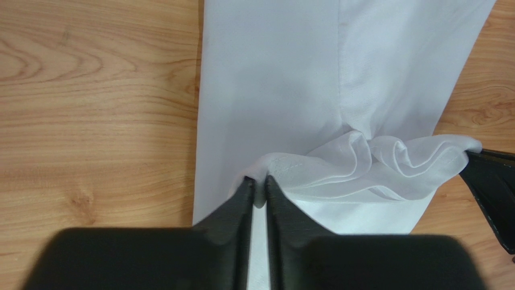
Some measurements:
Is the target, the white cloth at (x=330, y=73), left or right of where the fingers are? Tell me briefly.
Right for the white cloth.

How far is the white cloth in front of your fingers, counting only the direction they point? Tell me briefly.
That'd be 8.5 cm.

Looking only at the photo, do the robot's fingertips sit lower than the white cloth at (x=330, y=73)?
Yes.

